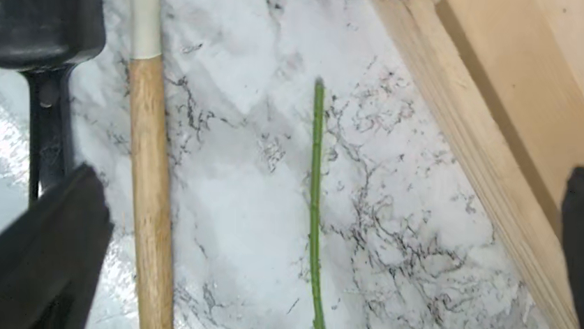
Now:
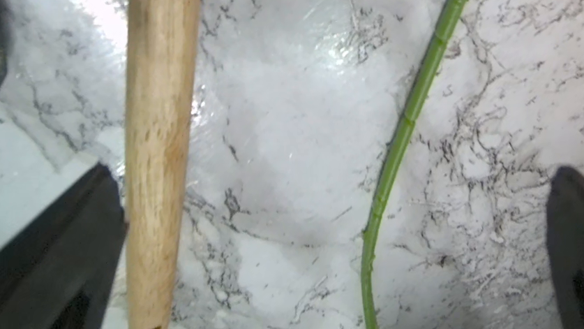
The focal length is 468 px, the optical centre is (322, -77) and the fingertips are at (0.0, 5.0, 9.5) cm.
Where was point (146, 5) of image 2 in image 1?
[138, 141]
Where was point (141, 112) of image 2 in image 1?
[140, 206]
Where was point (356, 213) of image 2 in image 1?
[303, 304]
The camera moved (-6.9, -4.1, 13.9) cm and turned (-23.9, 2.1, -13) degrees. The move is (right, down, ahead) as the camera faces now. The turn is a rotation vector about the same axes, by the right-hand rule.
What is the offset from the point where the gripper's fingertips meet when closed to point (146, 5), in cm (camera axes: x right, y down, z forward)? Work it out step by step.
In image 1: (138, 141)
Lens distortion: small, but non-square pixels can throw off triangulation
Estimated depth ≈ 10.9 cm
Right of the camera = (x - centre x) * depth / focal length = (146 - 322) * 10.9 / 468 = -4.1 cm
Down from the camera = (y - centre y) * depth / focal length = (5 - (-77)) * 10.9 / 468 = 1.9 cm
Offset = (right, down, depth) - fingertips = (-4.1, 1.9, 10.9) - (0.0, 5.0, 9.5) = (-4.1, -3.1, 1.4) cm
Between the fingers? no
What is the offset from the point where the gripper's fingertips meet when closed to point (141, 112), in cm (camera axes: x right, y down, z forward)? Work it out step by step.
In image 1: (140, 206)
Lens distortion: small, but non-square pixels can throw off triangulation
Estimated depth ≈ 12.2 cm
Right of the camera ≈ -4.7 cm
Down from the camera ≈ 4.6 cm
Offset = (right, down, depth) - fingertips = (-4.7, 4.6, 12.2) - (0.0, 5.0, 9.5) = (-4.7, -0.4, 2.7) cm
Between the fingers? no
